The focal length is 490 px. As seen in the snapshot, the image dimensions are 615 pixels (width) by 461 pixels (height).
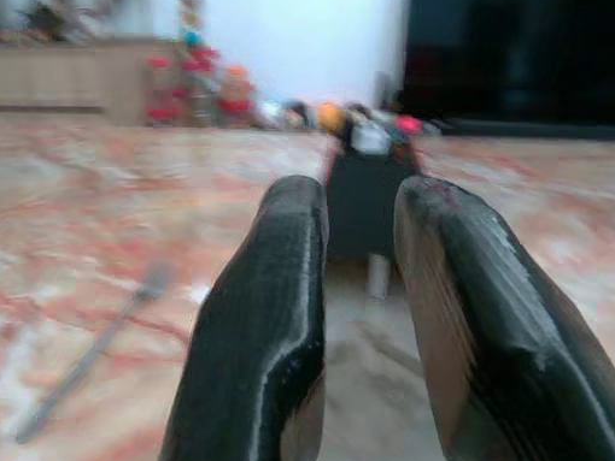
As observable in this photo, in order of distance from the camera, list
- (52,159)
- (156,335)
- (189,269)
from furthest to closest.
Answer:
(52,159), (189,269), (156,335)

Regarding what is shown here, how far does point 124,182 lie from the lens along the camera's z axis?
69.7 cm

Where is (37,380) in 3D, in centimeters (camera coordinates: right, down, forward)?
(-16.8, 9.4, 29.9)

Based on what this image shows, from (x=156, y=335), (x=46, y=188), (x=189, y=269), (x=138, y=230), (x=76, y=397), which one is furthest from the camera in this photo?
(x=46, y=188)

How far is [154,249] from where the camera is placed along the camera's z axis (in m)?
0.48

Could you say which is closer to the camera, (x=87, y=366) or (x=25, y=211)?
(x=87, y=366)

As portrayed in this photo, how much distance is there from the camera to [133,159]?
2.737ft

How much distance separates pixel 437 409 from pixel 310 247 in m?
0.03

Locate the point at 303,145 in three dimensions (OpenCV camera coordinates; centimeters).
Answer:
(-0.9, -16.6, 94.5)

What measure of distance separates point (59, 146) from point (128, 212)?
0.46 meters

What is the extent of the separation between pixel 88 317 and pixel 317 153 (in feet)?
1.94

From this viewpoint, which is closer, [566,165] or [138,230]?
[138,230]

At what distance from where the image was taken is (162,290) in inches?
15.90

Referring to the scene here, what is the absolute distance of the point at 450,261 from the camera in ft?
0.22

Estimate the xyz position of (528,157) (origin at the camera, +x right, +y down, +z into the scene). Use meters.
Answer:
(0.398, -0.133, 0.891)

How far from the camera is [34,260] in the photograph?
0.45 meters

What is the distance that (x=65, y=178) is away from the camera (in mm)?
721

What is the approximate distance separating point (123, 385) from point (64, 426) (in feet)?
0.13

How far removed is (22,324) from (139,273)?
0.339 ft

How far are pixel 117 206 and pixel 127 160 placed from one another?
257 mm

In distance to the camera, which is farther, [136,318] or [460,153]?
[460,153]

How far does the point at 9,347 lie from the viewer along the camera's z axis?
33.0cm

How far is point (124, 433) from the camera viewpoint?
0.863 feet
